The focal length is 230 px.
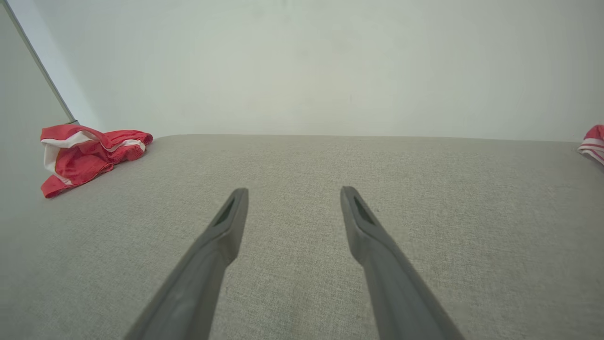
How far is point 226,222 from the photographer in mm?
86

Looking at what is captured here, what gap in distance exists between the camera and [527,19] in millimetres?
374

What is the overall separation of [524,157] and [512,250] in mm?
185

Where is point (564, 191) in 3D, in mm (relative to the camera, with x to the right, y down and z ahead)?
(270, 6, 226)

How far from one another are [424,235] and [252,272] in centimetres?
15.4

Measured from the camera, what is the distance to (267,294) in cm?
18.1

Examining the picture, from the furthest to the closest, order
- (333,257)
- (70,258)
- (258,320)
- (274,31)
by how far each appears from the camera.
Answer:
(274,31) → (70,258) → (333,257) → (258,320)

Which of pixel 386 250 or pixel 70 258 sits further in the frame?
pixel 70 258

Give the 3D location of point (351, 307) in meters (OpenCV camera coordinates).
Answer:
(0.035, 0.087, 0.164)

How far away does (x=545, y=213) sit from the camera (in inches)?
8.06

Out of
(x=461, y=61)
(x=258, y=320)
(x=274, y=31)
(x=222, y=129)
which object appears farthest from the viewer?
(x=222, y=129)

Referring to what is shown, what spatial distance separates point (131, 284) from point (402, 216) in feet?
0.868

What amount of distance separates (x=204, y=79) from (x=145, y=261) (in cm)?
60.0

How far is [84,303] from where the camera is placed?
0.204 m

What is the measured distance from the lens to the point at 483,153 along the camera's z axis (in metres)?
0.311

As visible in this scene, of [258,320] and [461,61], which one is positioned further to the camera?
[461,61]

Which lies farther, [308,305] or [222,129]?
[222,129]

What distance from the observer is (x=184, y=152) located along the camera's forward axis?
45.4 cm

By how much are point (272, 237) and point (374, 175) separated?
0.150 meters

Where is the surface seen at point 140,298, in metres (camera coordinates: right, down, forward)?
(-0.143, 0.099, 0.198)

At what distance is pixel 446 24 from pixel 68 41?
1218 mm

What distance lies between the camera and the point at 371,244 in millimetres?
78

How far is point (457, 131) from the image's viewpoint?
0.503m
